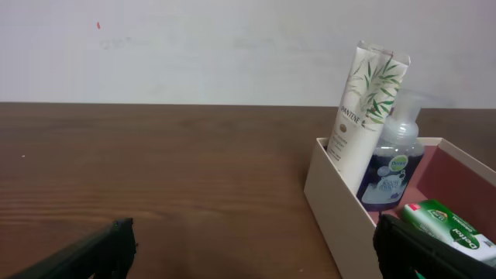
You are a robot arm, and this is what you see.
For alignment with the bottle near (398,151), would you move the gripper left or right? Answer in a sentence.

Relative to my fingers, the bottle near (398,151) is on my right.

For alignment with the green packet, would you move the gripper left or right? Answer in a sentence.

Relative to my fingers, the green packet is on my right.

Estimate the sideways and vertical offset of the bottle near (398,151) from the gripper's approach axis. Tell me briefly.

Shift 176 millimeters to the right and 70 millimeters down.

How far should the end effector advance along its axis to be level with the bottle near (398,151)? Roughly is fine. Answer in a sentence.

The fingertips would draw even with the bottle near (398,151) after a forward move of 188 millimeters.

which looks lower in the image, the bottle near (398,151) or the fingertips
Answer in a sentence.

In the image, the fingertips appear lower than the bottle near (398,151).

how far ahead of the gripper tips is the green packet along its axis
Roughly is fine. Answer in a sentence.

Counting only the direction the gripper points, the green packet is ahead of the jaw tips by 164 millimeters.

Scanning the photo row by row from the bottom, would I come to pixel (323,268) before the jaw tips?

Yes.

